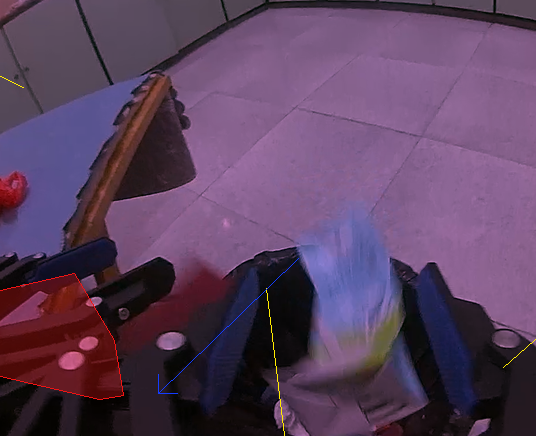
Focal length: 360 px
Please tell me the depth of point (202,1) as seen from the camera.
76.0 inches
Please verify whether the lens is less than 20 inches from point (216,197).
no
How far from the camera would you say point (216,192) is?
41.4 inches
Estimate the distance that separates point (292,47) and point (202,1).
31.0 inches
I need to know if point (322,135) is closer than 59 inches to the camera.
yes
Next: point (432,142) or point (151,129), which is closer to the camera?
point (151,129)
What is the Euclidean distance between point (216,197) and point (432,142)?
25.5 inches
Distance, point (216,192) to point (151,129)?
20.6 inches
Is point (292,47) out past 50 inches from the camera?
yes
